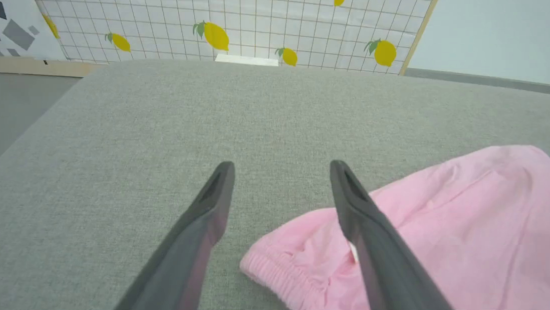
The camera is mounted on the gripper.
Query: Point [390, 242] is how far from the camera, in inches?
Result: 2.7 inches or so.
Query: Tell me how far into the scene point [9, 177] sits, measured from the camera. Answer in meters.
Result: 0.211 meters from the camera.
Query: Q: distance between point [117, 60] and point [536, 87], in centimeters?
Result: About 170.7 centimeters apart.
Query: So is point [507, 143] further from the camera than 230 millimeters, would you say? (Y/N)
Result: Y
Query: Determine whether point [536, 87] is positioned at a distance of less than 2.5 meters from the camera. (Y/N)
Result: Y
